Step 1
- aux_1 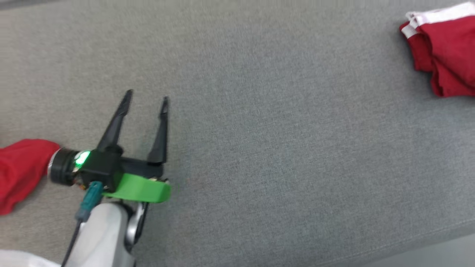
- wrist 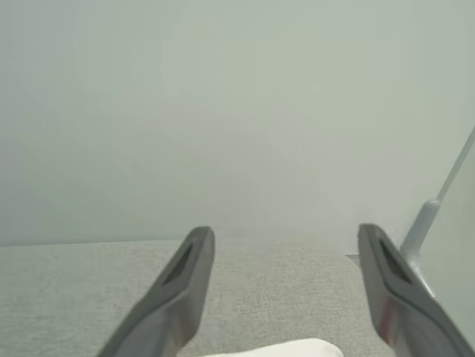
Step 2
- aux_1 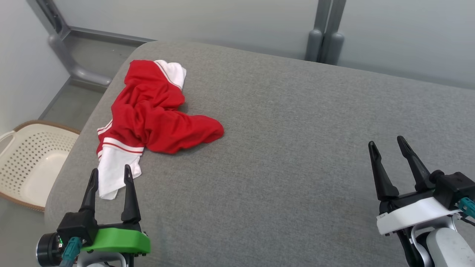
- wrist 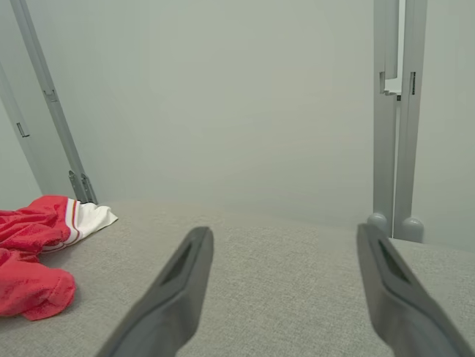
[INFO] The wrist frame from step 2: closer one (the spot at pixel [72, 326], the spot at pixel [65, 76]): the spot at pixel [72, 326]
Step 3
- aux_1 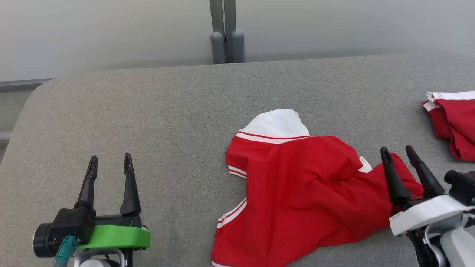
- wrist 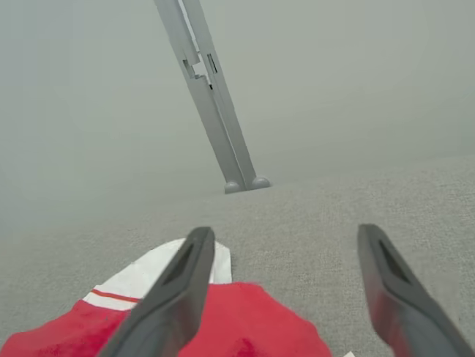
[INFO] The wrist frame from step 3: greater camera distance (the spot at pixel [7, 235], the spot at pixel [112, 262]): the spot at pixel [7, 235]
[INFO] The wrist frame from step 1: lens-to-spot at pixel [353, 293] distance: 34.6 cm
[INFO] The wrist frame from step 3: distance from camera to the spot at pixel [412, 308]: 7.4 cm
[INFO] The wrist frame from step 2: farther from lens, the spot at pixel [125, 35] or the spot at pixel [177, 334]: the spot at pixel [125, 35]
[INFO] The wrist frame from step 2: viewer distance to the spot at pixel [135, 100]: 99.5 cm
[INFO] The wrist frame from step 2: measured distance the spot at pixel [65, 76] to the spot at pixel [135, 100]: 29.7 cm
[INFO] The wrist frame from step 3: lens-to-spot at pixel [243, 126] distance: 74.6 cm
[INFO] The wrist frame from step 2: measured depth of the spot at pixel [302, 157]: 74.8 cm
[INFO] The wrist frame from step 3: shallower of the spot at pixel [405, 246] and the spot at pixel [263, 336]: the spot at pixel [263, 336]
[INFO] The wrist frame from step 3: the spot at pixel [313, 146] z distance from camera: 72.3 cm
